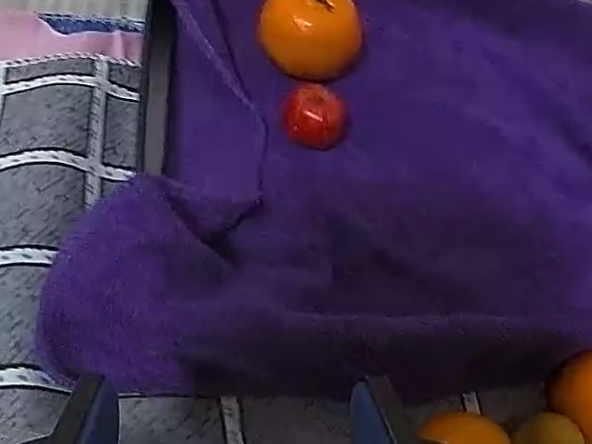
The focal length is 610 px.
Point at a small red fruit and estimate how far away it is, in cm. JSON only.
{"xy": [312, 111], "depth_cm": 21.8}
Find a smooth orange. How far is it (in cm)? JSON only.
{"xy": [480, 443], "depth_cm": 15.8}
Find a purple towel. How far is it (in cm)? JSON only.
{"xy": [480, 234], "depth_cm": 22.7}
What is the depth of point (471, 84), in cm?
27.5
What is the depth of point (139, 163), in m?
0.190
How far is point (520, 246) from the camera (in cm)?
22.9
